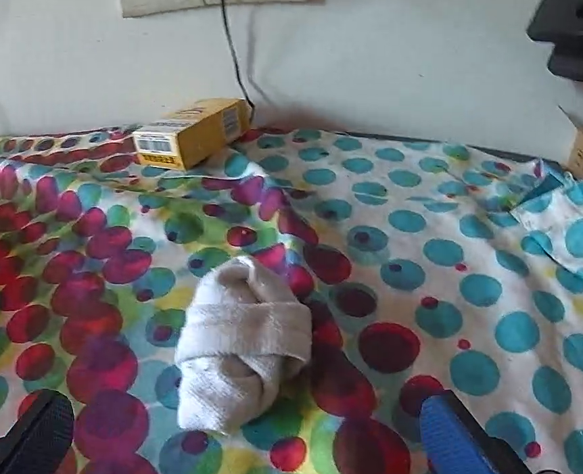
the depth at pixel (x=498, y=44), in centimeters? Leave out the unit.
29.6
the depth at pixel (x=232, y=316), in centimeters? Leave out the unit.
14.7
the depth at pixel (x=477, y=352), in centimeters? Leave out the unit.
17.1
the depth at pixel (x=86, y=95), in centimeters? Leave out the unit.
38.3
the depth at pixel (x=582, y=172), in centimeters? Leave out the unit.
31.4
